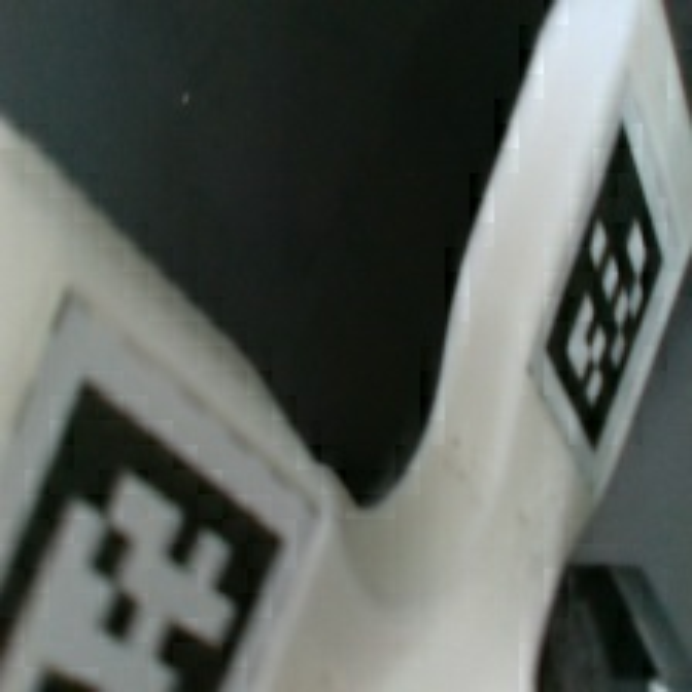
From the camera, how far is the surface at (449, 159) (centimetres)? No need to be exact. 8 centimetres
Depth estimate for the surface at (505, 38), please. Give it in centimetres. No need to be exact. 8 centimetres
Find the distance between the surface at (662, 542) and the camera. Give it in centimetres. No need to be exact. 10 centimetres
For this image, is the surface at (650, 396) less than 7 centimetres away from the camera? No
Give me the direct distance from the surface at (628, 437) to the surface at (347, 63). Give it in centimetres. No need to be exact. 7 centimetres
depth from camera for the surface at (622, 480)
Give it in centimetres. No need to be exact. 10 centimetres
